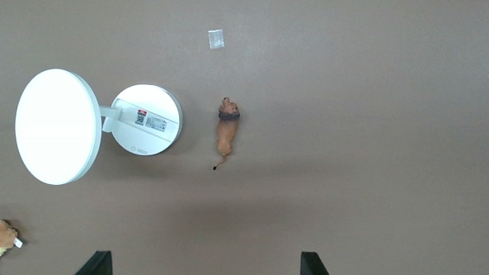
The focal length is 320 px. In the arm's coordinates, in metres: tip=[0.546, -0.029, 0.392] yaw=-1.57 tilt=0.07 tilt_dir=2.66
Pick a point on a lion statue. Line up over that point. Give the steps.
Lion statue: at (226, 130)
Where the gripper would land: (228, 143)
Error right in the image ≈ -0.003 m
Error up in the image ≈ 0.023 m
Image right, in the arm's axes = (cos(yaw), sin(yaw)) = (cos(-1.57), sin(-1.57)) = (0.001, -1.000)
Image up, in the arm's axes = (-sin(yaw), cos(yaw)) = (1.000, 0.001)
Move = error right × image right + error up × image up = -0.003 × (0.001, -1.000) + 0.023 × (1.000, 0.001) = (0.023, 0.003) m
Goal = tip + move = (0.546, -0.029) + (0.023, 0.003) = (0.569, -0.026) m
Distance to move = √(0.023² + 0.003²) = 0.023 m
Already lined up (within 0.02 m)? 0.023 ≥ 0.02, so no
